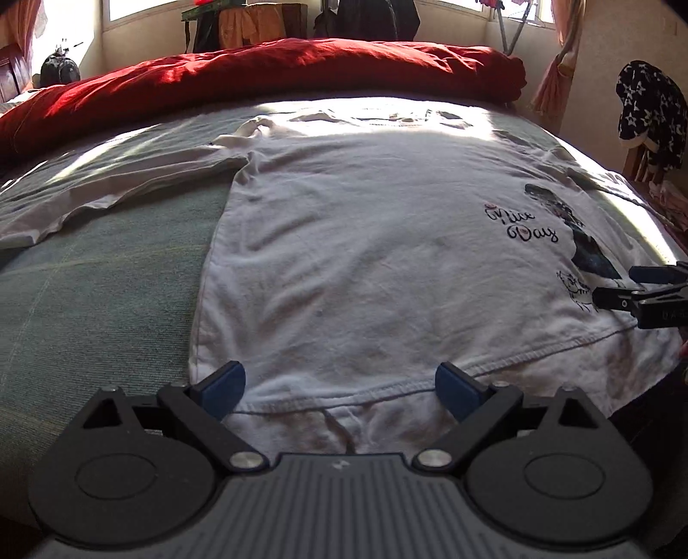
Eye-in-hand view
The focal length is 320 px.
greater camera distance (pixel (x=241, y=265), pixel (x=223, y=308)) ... Pixel (x=241, y=265)
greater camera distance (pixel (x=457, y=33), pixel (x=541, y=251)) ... Pixel (x=457, y=33)
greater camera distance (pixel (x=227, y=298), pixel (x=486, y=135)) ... Pixel (x=486, y=135)
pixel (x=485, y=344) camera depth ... 16.8 cm
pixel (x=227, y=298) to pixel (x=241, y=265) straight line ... 3.0 cm
